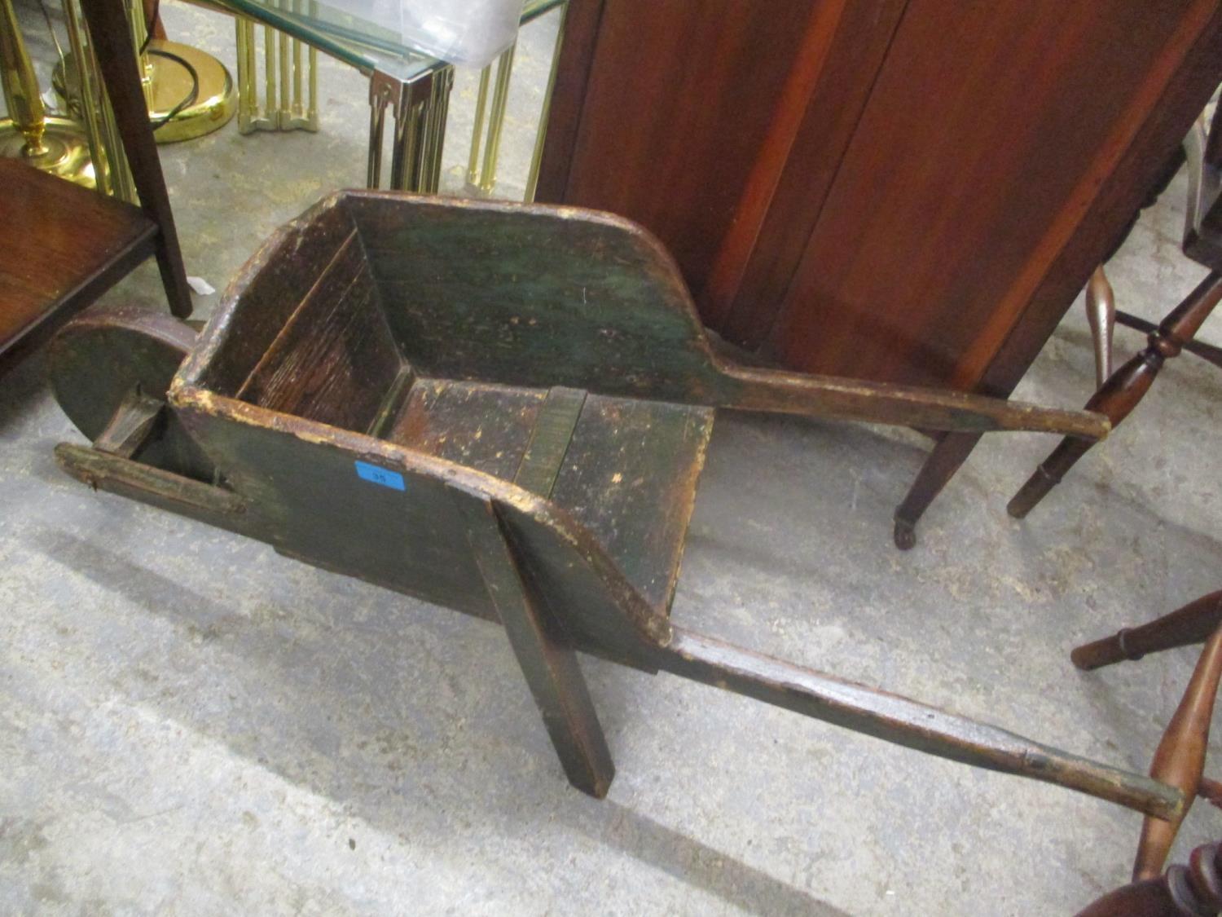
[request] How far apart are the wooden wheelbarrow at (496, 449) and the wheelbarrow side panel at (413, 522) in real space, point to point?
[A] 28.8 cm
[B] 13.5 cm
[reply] [A] 28.8 cm
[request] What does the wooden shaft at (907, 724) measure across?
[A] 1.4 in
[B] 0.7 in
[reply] [A] 1.4 in
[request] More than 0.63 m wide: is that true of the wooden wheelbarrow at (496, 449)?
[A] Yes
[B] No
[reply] [B] No
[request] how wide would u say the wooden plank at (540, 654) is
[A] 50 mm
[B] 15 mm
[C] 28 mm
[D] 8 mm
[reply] [A] 50 mm
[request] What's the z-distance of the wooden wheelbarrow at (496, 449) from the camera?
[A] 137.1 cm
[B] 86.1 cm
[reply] [A] 137.1 cm
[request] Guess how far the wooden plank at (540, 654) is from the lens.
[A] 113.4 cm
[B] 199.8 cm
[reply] [A] 113.4 cm
